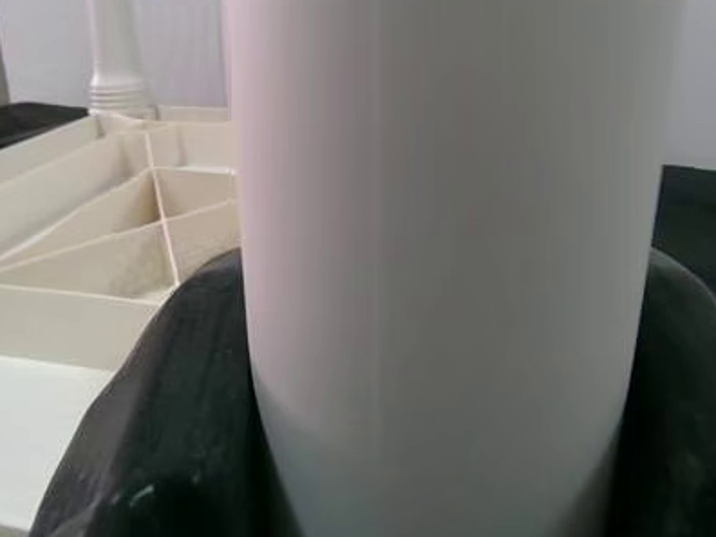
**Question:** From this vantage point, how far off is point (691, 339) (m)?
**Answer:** Point (691, 339) sits about 0.064 m away.

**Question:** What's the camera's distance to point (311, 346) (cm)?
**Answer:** Looks like 5.9 cm.

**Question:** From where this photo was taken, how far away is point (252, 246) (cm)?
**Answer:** Roughly 6.2 cm.

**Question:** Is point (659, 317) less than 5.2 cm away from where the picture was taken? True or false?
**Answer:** false

